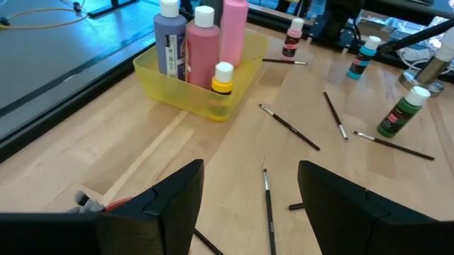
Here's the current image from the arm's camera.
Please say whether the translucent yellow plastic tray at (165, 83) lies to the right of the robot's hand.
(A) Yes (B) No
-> (B) No
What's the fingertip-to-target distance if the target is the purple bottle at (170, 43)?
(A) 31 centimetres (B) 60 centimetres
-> (A) 31 centimetres
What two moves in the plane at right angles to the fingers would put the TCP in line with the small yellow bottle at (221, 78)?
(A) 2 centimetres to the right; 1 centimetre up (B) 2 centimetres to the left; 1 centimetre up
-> (B) 2 centimetres to the left; 1 centimetre up
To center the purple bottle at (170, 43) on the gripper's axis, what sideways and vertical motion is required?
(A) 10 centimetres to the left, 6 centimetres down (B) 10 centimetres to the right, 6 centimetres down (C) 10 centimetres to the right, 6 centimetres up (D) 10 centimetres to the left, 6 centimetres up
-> (D) 10 centimetres to the left, 6 centimetres up
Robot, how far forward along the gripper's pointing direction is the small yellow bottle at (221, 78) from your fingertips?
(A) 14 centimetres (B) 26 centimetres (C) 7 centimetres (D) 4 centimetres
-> (B) 26 centimetres
